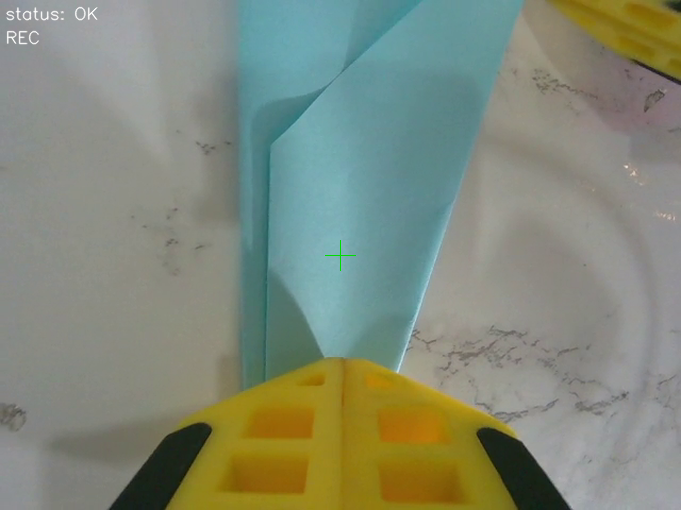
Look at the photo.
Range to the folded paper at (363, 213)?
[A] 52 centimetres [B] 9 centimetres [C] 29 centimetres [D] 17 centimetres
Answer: [B] 9 centimetres
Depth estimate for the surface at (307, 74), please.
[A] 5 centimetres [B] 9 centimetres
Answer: [B] 9 centimetres
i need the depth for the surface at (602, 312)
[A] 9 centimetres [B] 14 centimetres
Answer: [B] 14 centimetres
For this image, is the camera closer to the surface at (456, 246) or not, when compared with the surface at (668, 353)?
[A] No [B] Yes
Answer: [B] Yes
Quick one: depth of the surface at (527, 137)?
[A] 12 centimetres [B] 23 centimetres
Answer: [A] 12 centimetres
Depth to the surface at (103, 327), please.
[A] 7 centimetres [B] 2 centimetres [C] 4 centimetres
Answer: [A] 7 centimetres
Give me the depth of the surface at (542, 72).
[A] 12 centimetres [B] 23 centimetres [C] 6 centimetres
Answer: [A] 12 centimetres
